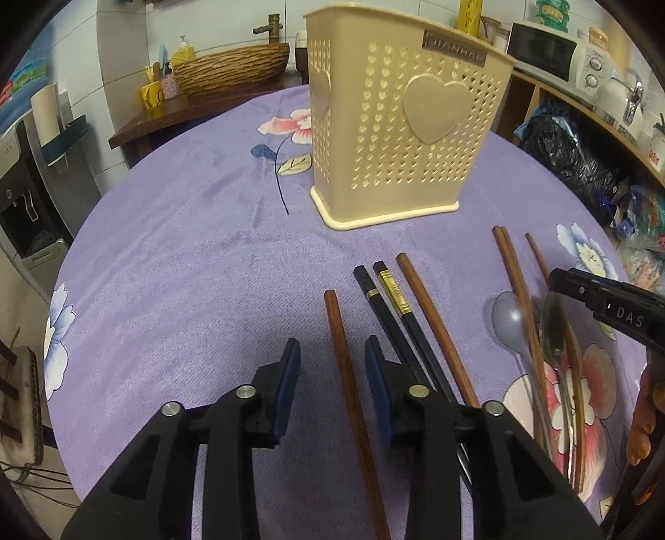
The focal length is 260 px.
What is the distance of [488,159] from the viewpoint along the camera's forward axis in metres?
0.302

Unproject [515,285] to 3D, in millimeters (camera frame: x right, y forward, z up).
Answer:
(142, 162, -5)

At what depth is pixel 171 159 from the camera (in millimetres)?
265

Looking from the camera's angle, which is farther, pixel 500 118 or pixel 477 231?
pixel 500 118

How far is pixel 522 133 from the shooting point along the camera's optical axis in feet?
1.783

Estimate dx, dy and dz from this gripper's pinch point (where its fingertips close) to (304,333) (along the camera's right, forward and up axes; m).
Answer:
(-0.016, 0.008, 0.004)

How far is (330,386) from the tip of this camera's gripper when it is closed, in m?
0.022

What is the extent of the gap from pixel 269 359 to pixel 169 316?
0.073m

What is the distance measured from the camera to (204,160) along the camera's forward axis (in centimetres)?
25.4

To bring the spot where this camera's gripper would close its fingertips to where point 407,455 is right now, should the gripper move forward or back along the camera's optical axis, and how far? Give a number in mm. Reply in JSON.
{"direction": "back", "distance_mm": 30}

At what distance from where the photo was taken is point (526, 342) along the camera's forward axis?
0.430ft

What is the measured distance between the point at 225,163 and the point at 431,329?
0.263m

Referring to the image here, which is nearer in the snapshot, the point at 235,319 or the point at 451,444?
the point at 451,444

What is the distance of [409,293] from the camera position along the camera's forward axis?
15.8 cm

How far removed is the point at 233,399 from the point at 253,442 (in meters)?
0.015

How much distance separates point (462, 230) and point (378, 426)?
171mm

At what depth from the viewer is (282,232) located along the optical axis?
0.603ft

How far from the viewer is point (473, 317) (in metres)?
0.149

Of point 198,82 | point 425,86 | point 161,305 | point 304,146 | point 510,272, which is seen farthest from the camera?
point 198,82

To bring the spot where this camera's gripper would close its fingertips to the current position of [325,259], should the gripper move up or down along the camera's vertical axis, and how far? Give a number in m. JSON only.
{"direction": "up", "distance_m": 0.048}

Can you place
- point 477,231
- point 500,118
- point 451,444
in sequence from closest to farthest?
point 451,444 < point 477,231 < point 500,118

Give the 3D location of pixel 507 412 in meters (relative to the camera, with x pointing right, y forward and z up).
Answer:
(0.056, 0.059, -0.043)

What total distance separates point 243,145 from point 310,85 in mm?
176

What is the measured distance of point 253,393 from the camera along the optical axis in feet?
0.241

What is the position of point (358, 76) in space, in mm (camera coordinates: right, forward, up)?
(12, 99, 103)

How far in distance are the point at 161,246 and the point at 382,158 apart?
0.592 ft

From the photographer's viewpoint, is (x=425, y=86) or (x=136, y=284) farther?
(x=136, y=284)
